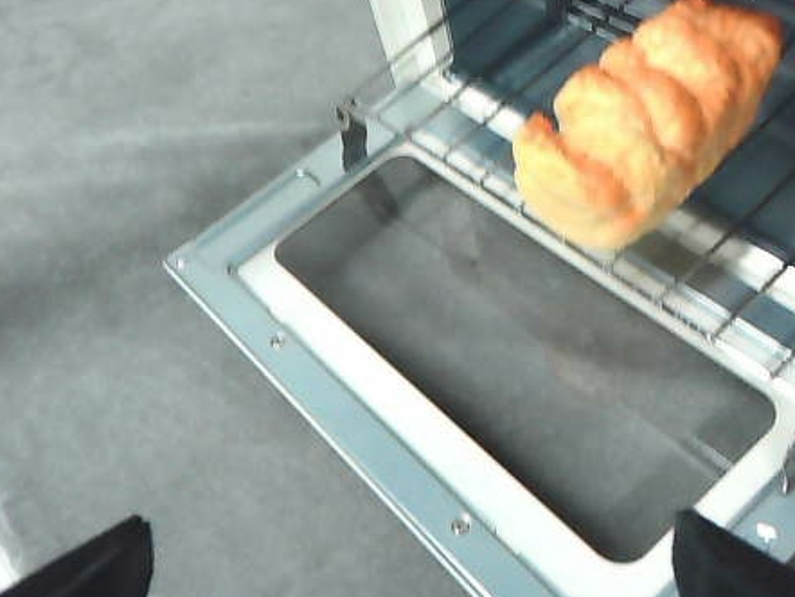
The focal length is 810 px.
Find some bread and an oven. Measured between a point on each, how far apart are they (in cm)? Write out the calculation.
Bread: at (652, 117), depth ≈ 27.4 cm
Oven: at (535, 392), depth ≈ 36.1 cm
Gap in the image plane ≈ 10.1 cm
Depth gap = 36.1 - 27.4 = 8.7 cm
Distance = sqrt(gap in the image plane^2 + depth gap^2) = sqrt(10.1^2 + 8.7^2) = 13.3 cm
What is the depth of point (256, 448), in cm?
37.7
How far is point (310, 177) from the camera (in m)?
0.410
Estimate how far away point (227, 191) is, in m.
0.473
